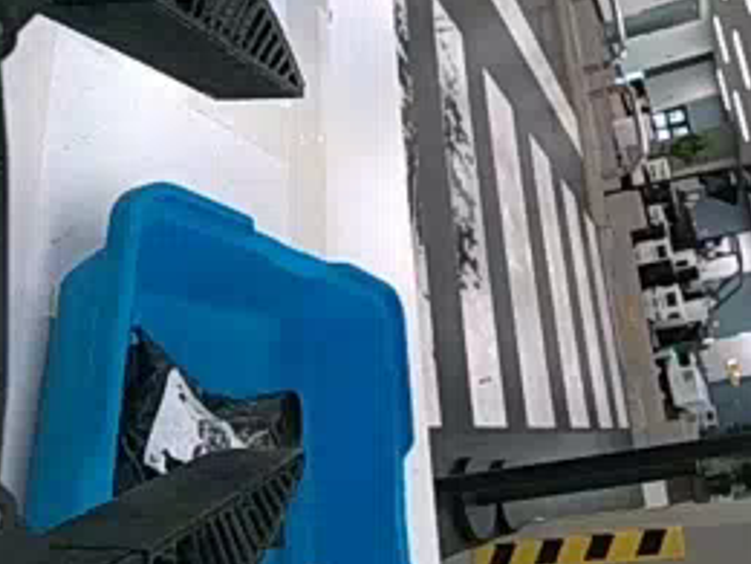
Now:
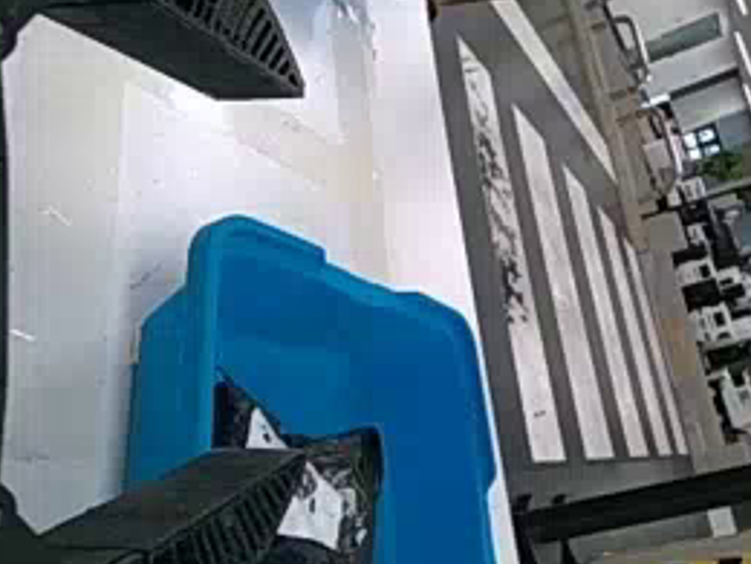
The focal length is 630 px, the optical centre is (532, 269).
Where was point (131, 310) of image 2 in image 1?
[50, 265]
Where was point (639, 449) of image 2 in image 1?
[581, 421]
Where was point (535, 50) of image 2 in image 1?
[512, 15]
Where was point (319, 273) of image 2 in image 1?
[246, 241]
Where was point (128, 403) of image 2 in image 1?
[42, 356]
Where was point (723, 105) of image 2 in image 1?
[695, 88]
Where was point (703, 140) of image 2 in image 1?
[672, 121]
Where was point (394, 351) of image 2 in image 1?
[322, 318]
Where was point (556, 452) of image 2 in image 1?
[498, 418]
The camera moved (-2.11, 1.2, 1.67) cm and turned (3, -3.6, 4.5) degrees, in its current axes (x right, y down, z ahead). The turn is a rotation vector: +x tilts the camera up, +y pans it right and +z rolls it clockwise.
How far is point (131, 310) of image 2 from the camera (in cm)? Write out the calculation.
Match in image 1: (50, 265)
Lens distortion: small
Without the rotation = (50, 265) rotated by (-3, 3.6, -4.5) degrees = (111, 332)
Shift in y = 332 - 310 = 22 px
Pixels from centre = 332 - 269 = 63 px
Depth = (focal length * move down - pixels from centre * move ahead) / shift = (630 * 1.2 - 63 * 1.67) / 22 = (756 - 105.21) / 22 = 650.79 / 22 = 29.6 cm
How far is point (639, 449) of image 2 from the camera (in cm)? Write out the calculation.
Match in image 1: (581, 421)
Lens distortion: small
Without the rotation = (581, 421) rotated by (-3, 3.6, -4.5) degrees = (635, 452)
Shift in x = 635 - 639 = -4 px, too small to triangulate
Depth by eye ~ 442.6 cm
